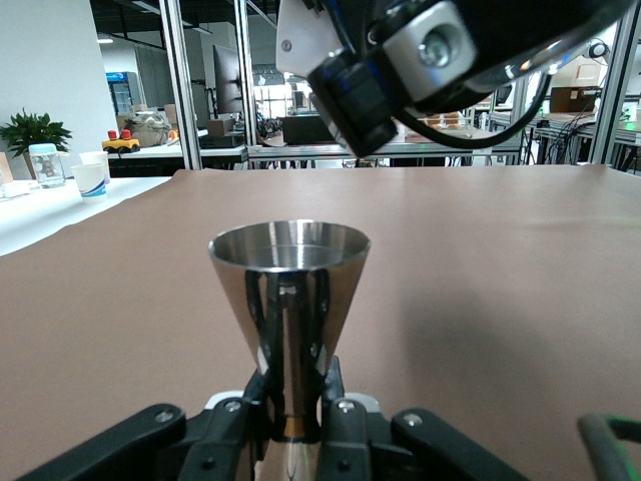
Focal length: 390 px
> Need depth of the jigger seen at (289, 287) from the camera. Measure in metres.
Roughly 0.102 metres from the viewpoint.
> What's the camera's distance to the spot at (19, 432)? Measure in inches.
Estimated at 10.3 inches.
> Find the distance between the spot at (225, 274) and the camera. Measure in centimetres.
Approximately 10.7 centimetres.
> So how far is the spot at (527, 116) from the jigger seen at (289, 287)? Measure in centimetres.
Best guess: 23.4 centimetres.
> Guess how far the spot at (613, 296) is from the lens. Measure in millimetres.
Somewhere near 401 millimetres.
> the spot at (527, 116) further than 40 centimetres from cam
nope
